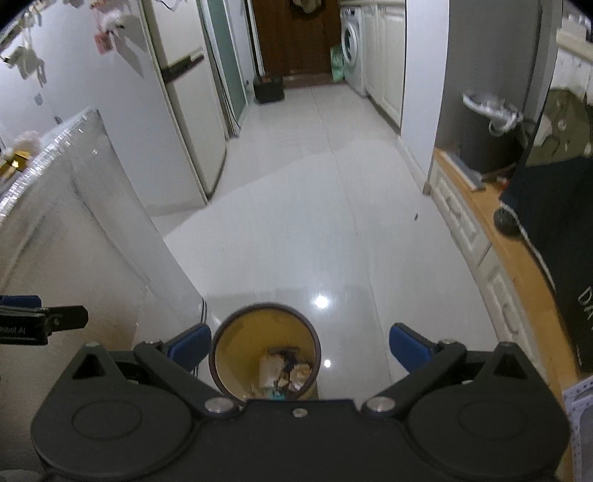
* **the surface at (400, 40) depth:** 104.9 centimetres
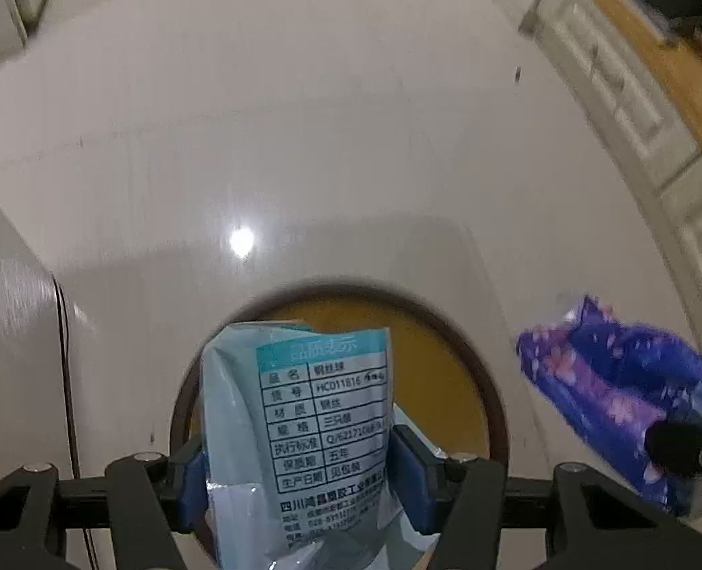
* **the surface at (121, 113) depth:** 72.4 centimetres
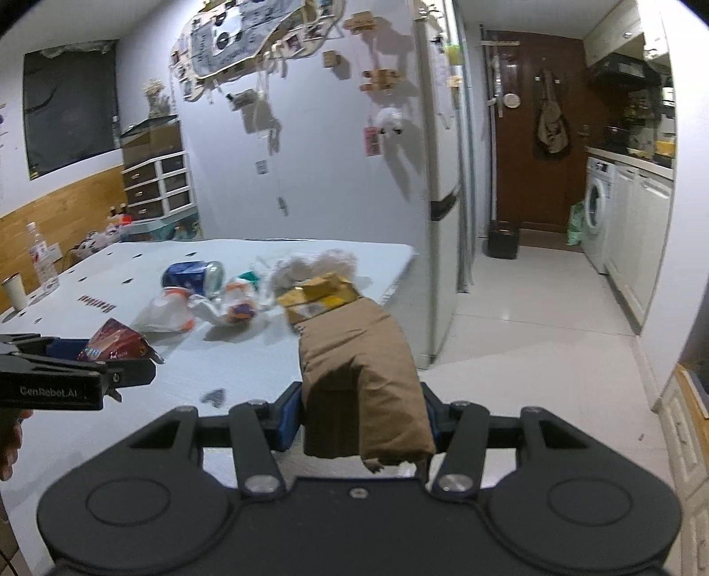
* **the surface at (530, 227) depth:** 276.4 centimetres
